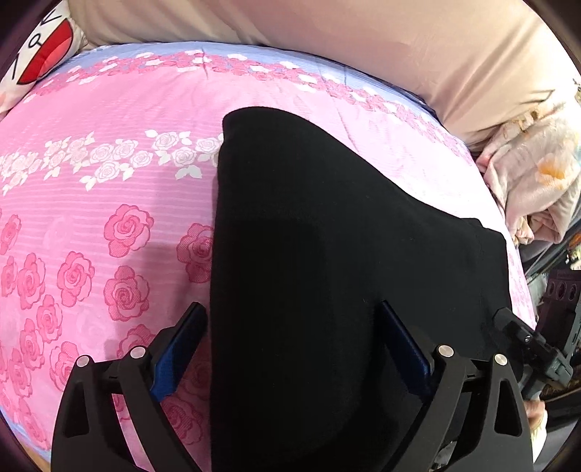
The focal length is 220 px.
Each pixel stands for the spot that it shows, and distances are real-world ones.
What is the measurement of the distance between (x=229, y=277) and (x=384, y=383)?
0.100m

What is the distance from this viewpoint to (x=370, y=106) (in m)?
0.349

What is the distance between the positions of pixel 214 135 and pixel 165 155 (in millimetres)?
49

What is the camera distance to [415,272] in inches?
5.73

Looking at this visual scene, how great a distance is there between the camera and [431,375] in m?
0.061

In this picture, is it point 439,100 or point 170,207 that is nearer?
point 170,207

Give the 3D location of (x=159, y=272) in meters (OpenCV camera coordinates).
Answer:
(-0.075, 0.016, 0.110)

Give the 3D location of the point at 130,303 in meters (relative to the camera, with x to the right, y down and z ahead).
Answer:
(-0.087, 0.032, 0.096)

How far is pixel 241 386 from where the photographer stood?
0.260 feet

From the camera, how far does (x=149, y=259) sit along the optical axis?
11.1 cm

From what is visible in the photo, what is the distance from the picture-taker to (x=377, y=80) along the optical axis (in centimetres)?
44.0

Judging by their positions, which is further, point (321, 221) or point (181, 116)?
point (181, 116)

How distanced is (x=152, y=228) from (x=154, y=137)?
9.6cm

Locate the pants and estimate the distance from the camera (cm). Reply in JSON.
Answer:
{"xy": [326, 225], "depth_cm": 12.5}

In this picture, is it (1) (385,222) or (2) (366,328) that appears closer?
(2) (366,328)

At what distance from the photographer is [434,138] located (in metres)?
0.429

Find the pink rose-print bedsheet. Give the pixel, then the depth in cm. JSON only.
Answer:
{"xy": [108, 181], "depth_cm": 12.2}

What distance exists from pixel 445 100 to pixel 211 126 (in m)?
0.627

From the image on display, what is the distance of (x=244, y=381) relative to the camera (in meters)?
0.080
